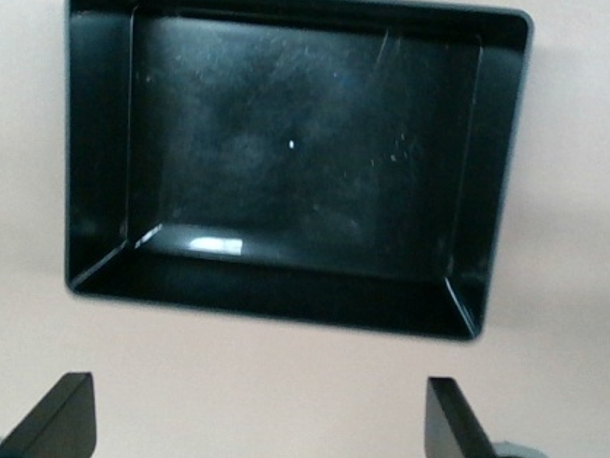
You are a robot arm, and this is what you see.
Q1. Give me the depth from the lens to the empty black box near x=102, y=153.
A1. About 47.2cm.

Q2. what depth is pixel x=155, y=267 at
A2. About 50.4cm.

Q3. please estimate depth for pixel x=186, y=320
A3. About 55.7cm.

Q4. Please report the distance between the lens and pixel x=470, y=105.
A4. About 47.9cm.

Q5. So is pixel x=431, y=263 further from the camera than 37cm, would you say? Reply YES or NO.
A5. YES.

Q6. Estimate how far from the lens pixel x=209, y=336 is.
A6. About 55.9cm.

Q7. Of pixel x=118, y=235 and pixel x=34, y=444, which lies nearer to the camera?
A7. Pixel x=34, y=444.

